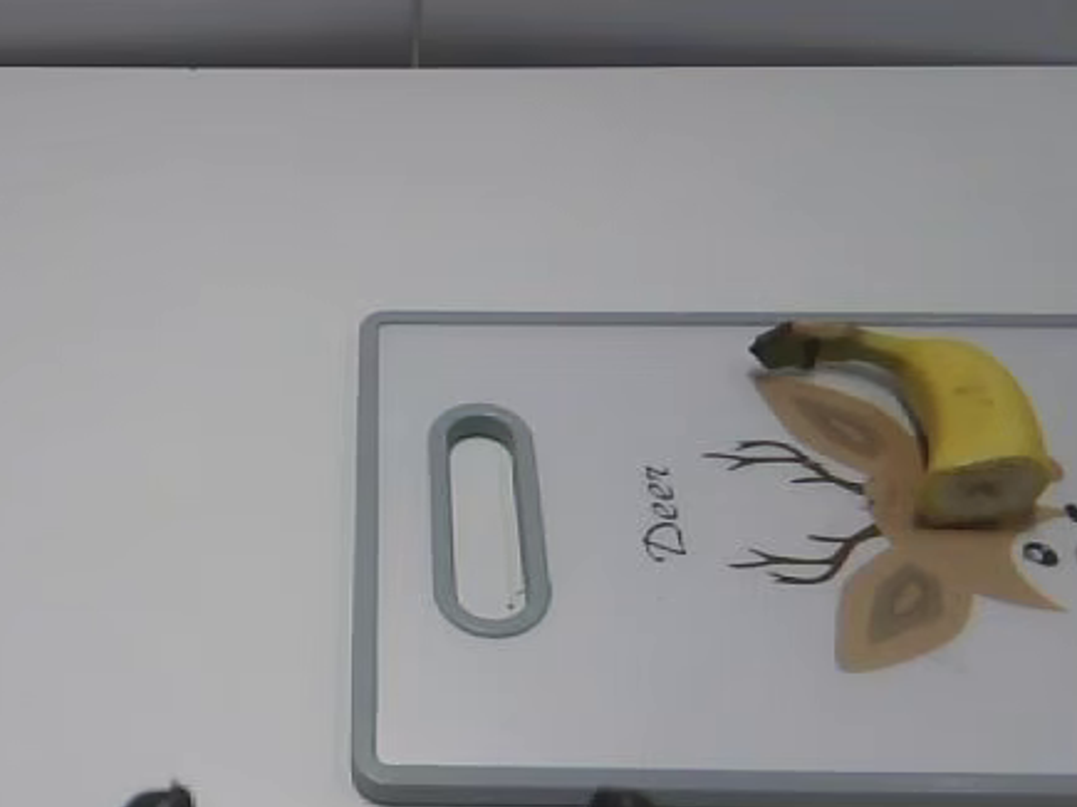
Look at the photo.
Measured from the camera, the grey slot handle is 47.3 cm away.
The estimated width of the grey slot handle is 3.9 cm.
